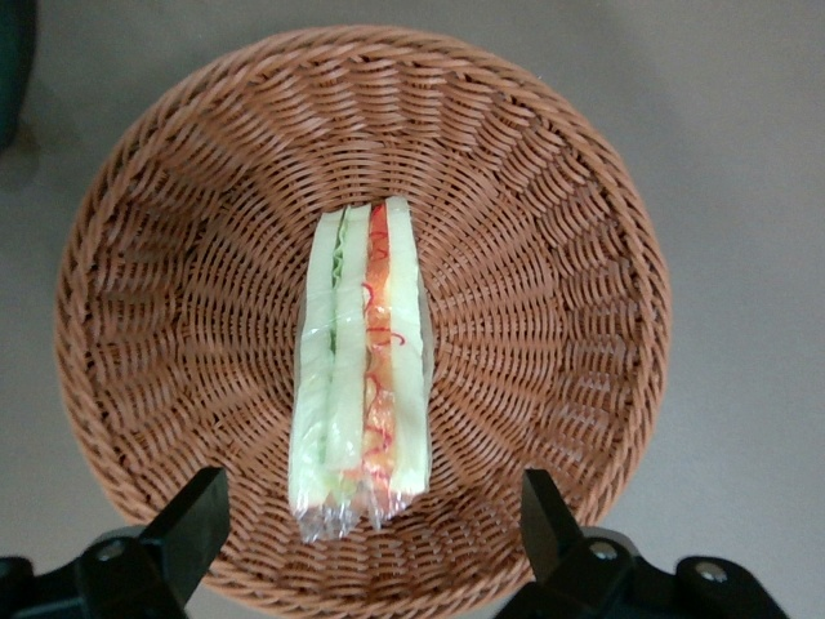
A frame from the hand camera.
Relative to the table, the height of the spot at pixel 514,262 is 0.6 in.
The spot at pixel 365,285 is 2.9 in above the table.
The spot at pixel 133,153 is 2.0 in above the table.
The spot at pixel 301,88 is 1.6 in above the table.
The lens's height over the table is 11.5 in.
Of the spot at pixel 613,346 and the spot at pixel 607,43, the spot at pixel 613,346 is higher.
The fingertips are 5.3 in off the table.
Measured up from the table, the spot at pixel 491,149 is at 1.0 in.
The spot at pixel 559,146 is 2.0 in above the table.
